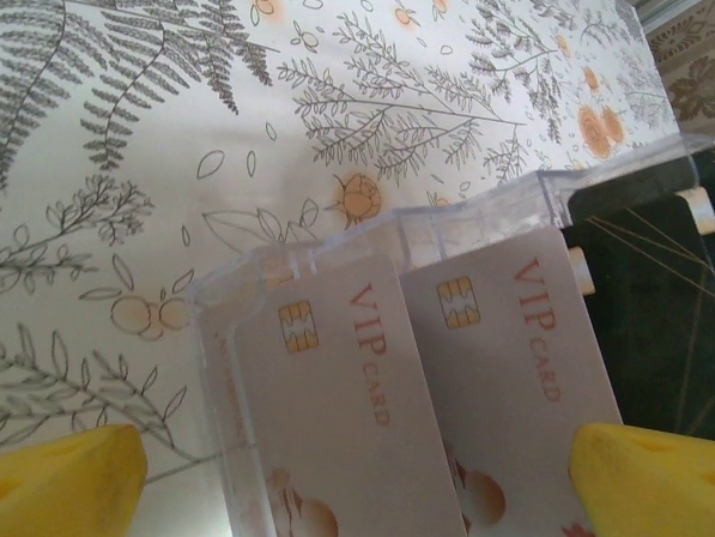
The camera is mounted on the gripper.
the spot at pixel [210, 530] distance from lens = 0.112m
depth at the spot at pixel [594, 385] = 0.098m
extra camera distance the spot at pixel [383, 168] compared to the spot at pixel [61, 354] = 0.080m
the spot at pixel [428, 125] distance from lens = 0.209m
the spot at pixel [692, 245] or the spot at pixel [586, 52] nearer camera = The spot at pixel [692, 245]
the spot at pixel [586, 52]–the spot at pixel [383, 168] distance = 0.277m
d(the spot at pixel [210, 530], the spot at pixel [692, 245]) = 0.130m
